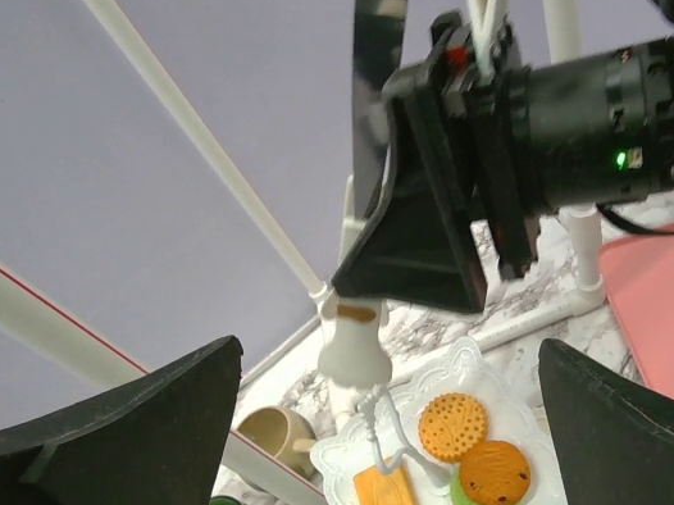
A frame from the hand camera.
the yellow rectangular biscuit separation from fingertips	218 mm
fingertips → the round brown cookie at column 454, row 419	211 mm
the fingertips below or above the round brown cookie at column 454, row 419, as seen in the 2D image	above
